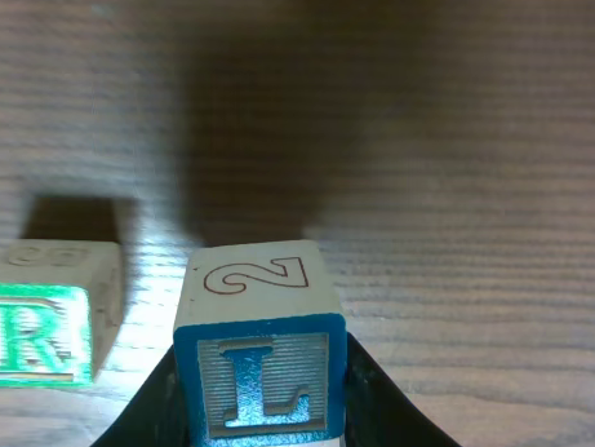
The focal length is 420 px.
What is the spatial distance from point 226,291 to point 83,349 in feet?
0.134

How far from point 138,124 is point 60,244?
0.041m

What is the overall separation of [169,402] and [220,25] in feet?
0.296

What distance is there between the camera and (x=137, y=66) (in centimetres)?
10.6

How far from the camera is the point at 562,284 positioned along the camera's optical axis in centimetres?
14.4

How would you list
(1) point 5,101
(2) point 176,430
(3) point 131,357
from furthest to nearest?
(3) point 131,357 → (1) point 5,101 → (2) point 176,430

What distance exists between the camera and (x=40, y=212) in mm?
112

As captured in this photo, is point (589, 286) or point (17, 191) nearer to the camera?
point (17, 191)

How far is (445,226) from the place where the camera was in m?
0.132

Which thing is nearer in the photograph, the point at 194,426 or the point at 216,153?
the point at 194,426

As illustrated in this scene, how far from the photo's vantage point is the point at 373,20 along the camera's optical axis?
4.43 inches

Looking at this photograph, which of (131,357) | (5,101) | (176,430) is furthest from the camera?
(131,357)

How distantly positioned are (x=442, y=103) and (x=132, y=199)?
91 mm

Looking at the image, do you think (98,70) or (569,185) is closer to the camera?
(98,70)

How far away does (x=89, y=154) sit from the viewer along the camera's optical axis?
0.110 meters

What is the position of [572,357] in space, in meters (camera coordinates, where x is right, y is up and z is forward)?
(0.093, -0.046, 0.153)

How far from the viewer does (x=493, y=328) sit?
5.69 inches

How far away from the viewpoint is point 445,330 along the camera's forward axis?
0.466 feet

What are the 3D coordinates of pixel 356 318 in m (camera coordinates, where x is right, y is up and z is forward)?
(0.018, -0.030, 0.136)

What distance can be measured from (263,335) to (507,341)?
10.5 centimetres

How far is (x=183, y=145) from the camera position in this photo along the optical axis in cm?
11.4

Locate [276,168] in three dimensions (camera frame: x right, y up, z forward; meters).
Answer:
(-0.006, 0.016, 0.119)

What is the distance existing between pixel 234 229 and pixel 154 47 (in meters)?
0.054
